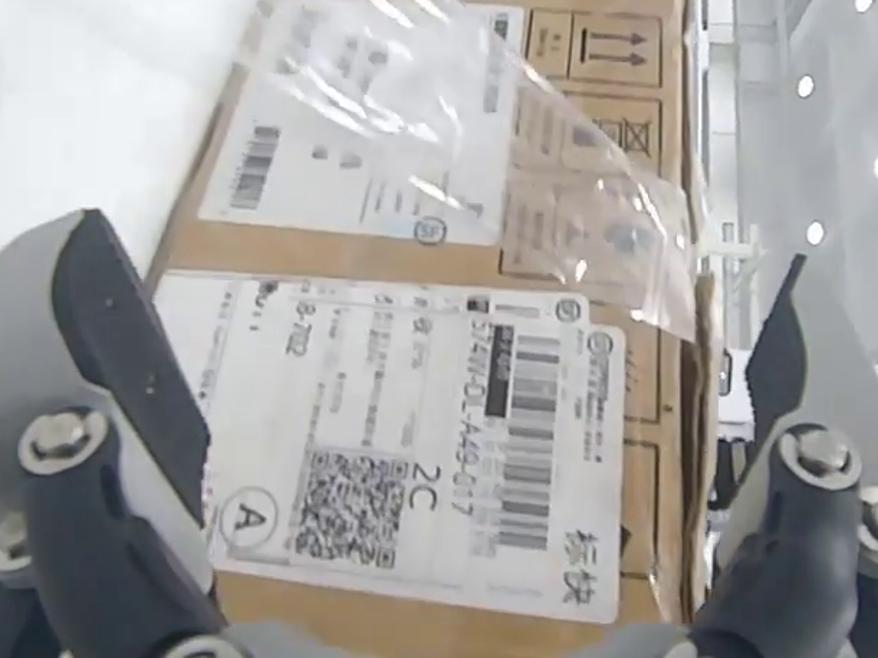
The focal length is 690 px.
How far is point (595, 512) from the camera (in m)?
0.178
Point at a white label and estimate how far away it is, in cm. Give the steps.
Pixel: (401, 440)
Edge pixels: (380, 594), (396, 285)
Size in the image = √((396 − 380)² + (594 − 285)²) = 309 px
Physical size ≈ 8.4 cm
Depth = focal length × physical size / size in the image = 690 × 8.4 / 309 = 18.8 cm
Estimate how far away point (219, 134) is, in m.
0.241
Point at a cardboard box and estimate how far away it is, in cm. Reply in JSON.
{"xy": [598, 35], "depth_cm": 25.1}
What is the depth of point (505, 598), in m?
0.170
